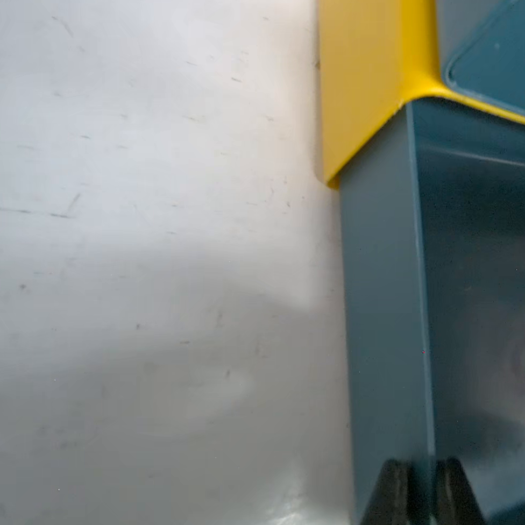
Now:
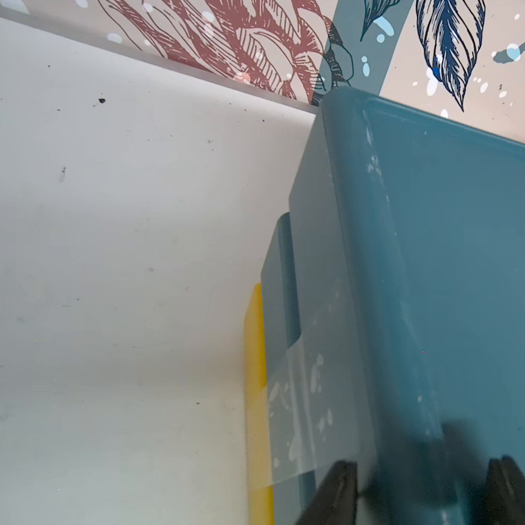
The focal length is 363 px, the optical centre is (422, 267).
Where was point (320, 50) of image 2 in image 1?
out of view
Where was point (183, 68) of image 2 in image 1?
out of view
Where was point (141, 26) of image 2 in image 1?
out of view
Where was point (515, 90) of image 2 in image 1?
out of view
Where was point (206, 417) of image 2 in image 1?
out of view
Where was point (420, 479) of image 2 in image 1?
moved
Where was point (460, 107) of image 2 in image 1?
out of view
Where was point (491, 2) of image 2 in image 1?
out of view
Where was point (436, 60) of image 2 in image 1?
out of view
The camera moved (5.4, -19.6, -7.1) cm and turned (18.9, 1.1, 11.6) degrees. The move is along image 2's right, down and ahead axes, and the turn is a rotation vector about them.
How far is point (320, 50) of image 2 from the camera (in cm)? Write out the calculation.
In image 1: out of view, so can't triangulate
Depth by eye ≈ 44.0 cm
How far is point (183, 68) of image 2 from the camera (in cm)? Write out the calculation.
In image 1: out of view, so can't triangulate
Depth by eye ≈ 40.6 cm
